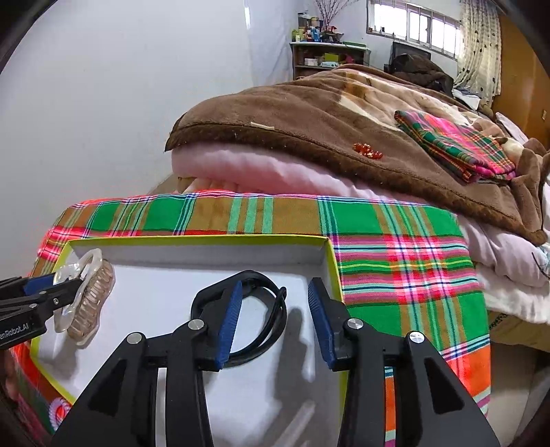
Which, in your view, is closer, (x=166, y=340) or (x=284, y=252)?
(x=166, y=340)

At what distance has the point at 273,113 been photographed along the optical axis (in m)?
0.33

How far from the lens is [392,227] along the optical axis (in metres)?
0.18

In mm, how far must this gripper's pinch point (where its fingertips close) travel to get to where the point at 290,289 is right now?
22

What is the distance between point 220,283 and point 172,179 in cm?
108.6

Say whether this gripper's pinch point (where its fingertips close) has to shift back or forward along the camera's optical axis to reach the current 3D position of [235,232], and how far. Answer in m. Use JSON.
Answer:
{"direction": "forward", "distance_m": 0.058}

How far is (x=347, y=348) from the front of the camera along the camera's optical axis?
6.8cm

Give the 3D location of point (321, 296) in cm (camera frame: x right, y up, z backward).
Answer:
(2.4, -3.2, -9.9)

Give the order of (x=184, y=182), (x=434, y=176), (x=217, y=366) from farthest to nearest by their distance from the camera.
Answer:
(x=184, y=182) > (x=434, y=176) > (x=217, y=366)

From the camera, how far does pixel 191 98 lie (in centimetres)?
92.5

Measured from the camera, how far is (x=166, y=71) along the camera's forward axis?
704mm

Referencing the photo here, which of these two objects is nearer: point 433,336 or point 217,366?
point 217,366

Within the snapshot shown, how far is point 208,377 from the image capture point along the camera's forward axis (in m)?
0.11

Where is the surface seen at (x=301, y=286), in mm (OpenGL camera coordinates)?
(20, -40, -148)

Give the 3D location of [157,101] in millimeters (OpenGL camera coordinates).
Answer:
(-551, 617, -756)

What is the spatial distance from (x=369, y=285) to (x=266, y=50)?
1845 millimetres

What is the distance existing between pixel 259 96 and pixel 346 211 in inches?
12.49

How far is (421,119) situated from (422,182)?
326 mm

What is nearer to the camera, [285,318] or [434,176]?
[285,318]

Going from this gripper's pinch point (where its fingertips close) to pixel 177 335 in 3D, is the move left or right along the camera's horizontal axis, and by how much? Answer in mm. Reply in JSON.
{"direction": "left", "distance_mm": 38}

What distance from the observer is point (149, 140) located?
32.37 inches

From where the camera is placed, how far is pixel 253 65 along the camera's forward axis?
1203 mm

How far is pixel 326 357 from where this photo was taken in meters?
0.07

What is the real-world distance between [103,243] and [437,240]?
326mm

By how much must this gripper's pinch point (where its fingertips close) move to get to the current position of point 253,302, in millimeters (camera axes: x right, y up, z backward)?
(-15, -14, -14)

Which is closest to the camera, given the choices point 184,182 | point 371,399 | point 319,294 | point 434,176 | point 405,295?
point 371,399

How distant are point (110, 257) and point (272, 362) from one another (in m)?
0.18
